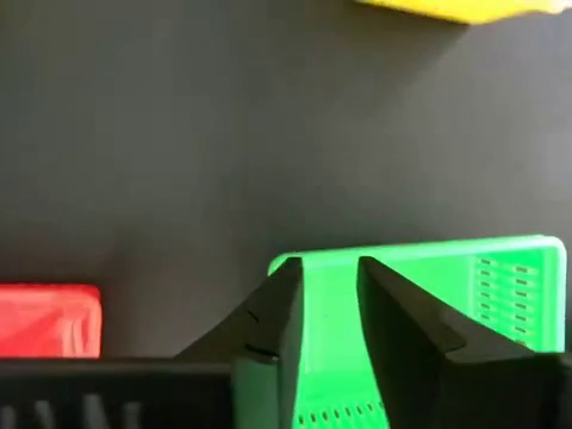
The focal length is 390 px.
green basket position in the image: (496, 297)
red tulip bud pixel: not in the image
